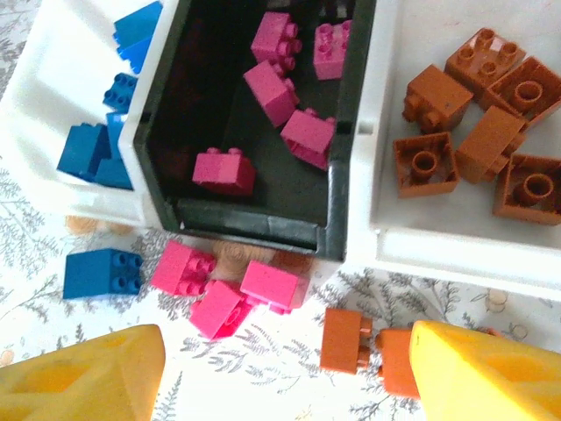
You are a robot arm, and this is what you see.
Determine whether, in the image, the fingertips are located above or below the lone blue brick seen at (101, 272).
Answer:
Below
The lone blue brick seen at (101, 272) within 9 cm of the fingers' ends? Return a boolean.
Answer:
False
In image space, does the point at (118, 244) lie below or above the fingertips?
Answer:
Above
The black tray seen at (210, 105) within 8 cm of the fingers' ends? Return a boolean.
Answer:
False
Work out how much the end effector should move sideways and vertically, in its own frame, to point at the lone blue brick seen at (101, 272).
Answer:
Left by 12.4 cm, then down by 6.4 cm
